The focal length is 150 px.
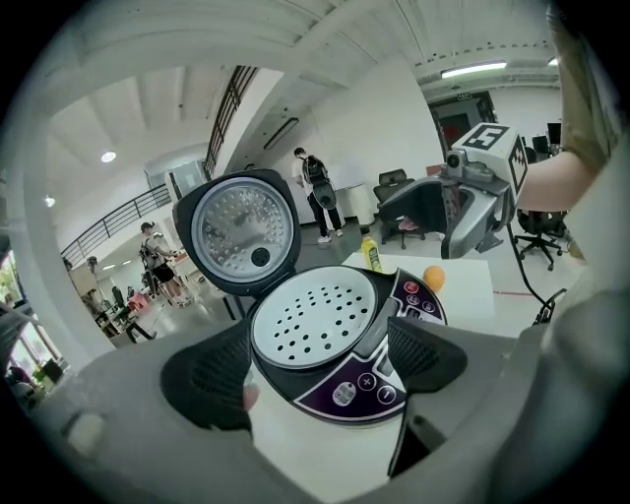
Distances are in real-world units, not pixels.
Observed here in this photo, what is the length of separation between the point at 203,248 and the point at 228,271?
0.07 metres

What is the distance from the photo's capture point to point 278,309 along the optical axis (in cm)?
29.7

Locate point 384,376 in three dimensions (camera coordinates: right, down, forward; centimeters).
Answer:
(5.9, 11.3, 9.9)

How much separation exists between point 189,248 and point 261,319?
0.628 feet

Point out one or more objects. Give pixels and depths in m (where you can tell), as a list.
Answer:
- control panel (354, 389)
- round orange fruit (433, 279): 0.369 m

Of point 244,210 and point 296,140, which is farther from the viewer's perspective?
point 296,140

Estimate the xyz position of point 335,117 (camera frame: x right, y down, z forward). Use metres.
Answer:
(0.326, -2.368, 2.170)

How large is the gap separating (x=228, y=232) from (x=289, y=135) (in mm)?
3763

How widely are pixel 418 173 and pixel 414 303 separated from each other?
100.46 inches

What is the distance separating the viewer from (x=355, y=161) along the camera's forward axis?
7.975 ft

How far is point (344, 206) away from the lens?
121.78 inches

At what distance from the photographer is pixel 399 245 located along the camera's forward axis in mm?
2073

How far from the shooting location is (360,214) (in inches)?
100.30

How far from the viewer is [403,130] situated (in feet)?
5.50

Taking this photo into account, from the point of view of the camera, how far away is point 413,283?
18.1 cm

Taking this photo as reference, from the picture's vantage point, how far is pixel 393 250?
2.04 m

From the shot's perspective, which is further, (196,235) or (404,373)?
(196,235)

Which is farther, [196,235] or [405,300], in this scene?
[196,235]
